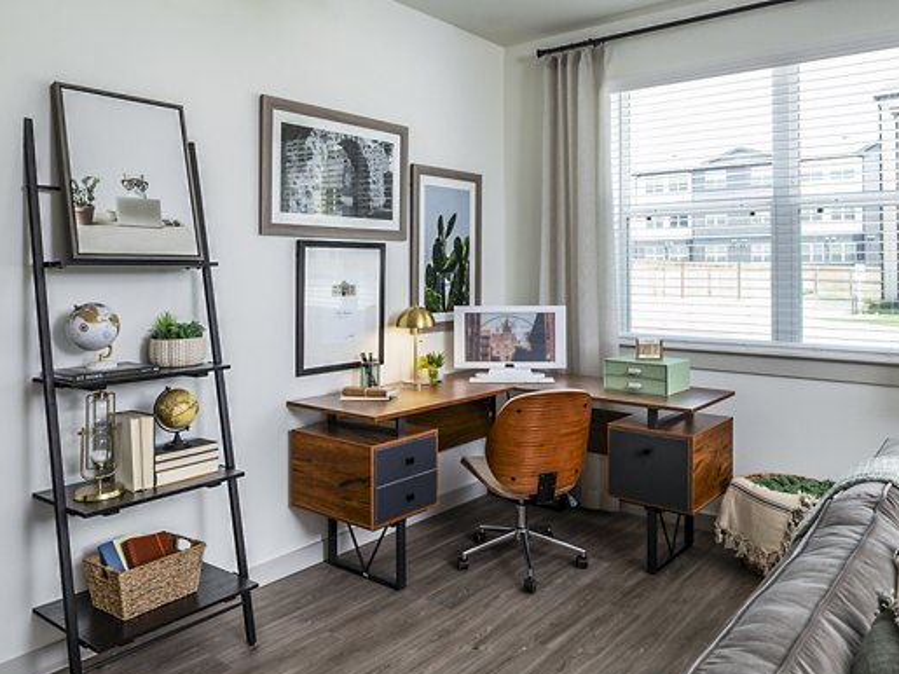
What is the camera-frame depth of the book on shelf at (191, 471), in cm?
261.4
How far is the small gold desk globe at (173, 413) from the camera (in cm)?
265.4
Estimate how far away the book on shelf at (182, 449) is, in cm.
264.6
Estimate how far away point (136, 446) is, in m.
2.468
